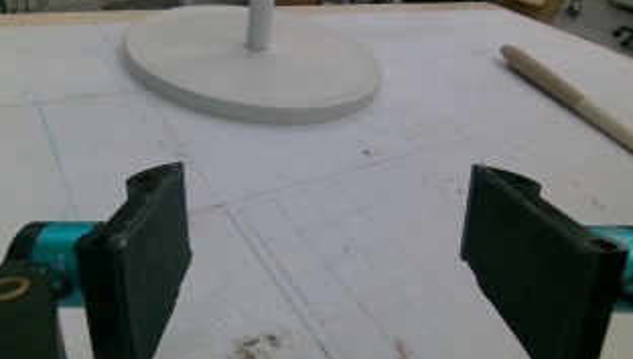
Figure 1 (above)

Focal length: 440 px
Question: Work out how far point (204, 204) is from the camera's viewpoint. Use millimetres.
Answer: 217 mm

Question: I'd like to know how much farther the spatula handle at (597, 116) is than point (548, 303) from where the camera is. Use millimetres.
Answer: 306 mm

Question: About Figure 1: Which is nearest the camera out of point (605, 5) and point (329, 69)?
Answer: Point (329, 69)

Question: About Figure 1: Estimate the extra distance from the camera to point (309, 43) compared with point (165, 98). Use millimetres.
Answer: 100 mm

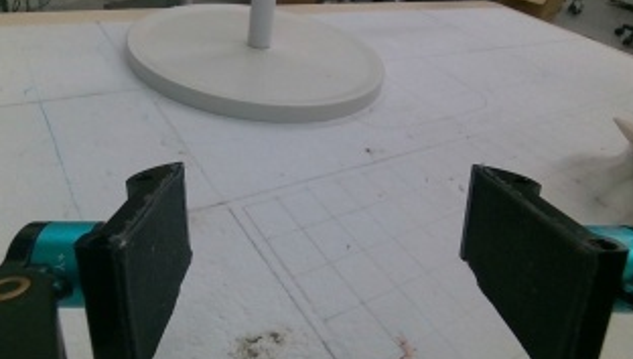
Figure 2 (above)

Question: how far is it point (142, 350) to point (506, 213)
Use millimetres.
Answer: 74 mm

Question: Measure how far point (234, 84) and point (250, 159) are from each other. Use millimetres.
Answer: 73 mm

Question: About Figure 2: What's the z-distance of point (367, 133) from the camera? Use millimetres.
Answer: 302 mm

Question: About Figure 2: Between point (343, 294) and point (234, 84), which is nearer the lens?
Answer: Point (343, 294)

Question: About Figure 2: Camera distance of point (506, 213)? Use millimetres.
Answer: 92 mm

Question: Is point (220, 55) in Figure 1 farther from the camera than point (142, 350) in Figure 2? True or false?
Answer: True

